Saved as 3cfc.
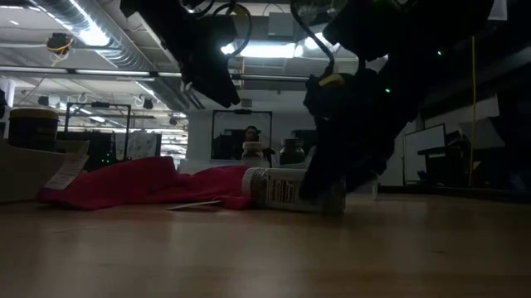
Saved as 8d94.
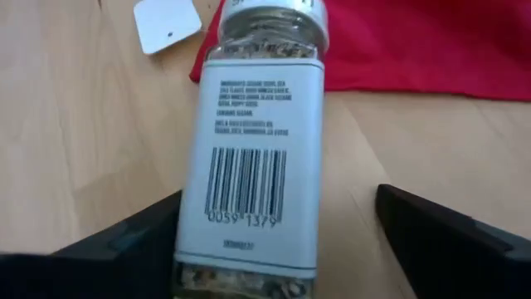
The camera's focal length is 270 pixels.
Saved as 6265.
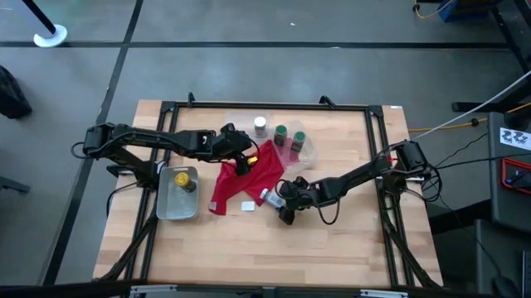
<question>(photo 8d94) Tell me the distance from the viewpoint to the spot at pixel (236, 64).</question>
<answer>About 3.5 inches from the camera.</answer>
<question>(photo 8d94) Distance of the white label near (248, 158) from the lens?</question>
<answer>I'd estimate 3.2 inches.</answer>
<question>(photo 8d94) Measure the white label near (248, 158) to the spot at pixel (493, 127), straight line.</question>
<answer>Roughly 4.1 inches.</answer>
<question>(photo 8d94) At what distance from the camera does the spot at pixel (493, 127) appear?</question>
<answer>Roughly 4.4 inches from the viewpoint.</answer>
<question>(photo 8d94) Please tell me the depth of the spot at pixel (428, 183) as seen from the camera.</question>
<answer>The camera is 4.3 inches from the spot at pixel (428, 183).</answer>
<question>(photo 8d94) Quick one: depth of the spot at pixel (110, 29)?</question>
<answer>Depth: 6.5 inches.</answer>
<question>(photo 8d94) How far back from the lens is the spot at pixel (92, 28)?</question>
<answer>I'd say 6.6 inches.</answer>
